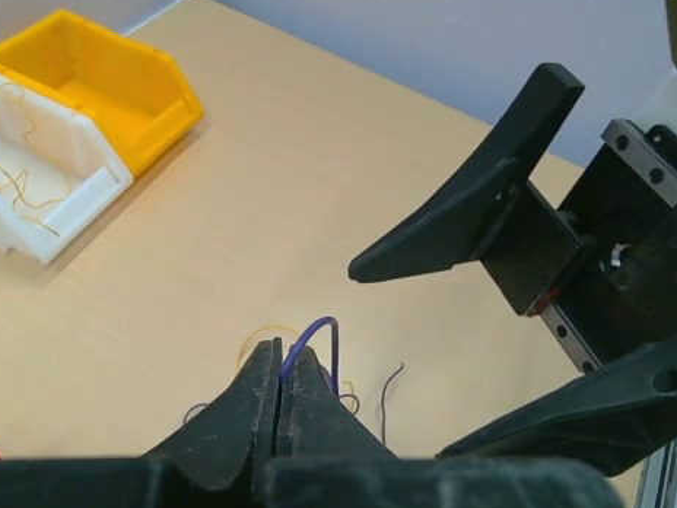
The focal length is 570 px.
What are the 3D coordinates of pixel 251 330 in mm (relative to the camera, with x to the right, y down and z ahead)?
(-75, 66, 485)

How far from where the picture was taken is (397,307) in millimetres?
528

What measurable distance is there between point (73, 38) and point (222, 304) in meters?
0.343

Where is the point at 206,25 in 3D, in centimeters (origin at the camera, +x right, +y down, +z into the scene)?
(-17.4, -29.9, 75.8)

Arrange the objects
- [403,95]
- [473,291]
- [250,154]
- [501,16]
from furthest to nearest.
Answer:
[403,95] → [501,16] → [250,154] → [473,291]

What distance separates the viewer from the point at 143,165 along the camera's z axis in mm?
542

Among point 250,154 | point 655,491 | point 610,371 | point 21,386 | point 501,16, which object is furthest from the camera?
point 501,16

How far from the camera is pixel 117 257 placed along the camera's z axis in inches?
19.95

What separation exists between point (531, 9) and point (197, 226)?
1.430ft

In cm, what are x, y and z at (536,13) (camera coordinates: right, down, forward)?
(21.6, -26.3, 65.4)

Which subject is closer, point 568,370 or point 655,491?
point 655,491

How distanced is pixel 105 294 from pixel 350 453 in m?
0.454

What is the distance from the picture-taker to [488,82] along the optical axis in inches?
28.65

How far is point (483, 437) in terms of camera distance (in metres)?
0.199

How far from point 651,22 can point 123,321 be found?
0.596 m

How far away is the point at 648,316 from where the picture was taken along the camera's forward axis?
219 mm

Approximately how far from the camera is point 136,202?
551 millimetres

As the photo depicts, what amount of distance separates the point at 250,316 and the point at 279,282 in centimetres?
4.6

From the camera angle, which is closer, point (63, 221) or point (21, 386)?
point (21, 386)

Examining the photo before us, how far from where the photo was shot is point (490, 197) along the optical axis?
254mm

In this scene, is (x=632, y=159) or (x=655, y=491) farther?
(x=655, y=491)

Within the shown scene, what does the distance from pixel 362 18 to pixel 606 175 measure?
0.580 metres

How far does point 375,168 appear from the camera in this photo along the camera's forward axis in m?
0.642
